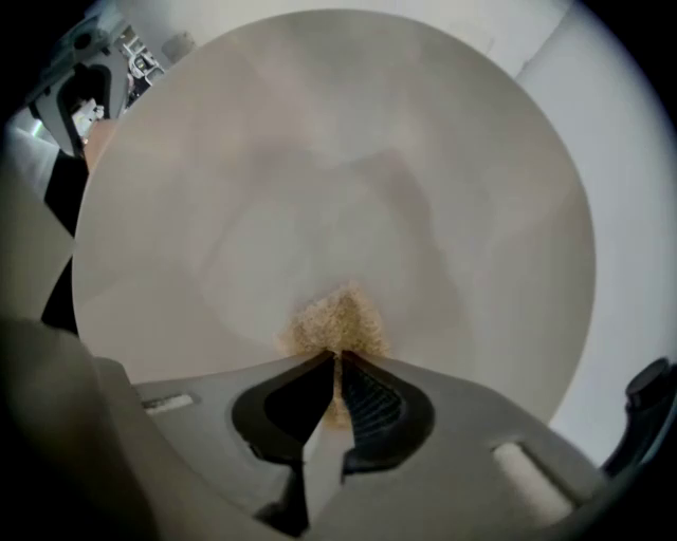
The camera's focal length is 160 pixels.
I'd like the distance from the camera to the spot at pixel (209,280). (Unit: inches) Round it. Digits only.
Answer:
4
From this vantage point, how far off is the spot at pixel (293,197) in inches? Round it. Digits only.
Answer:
4
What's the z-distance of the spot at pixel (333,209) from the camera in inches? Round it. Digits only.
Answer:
4
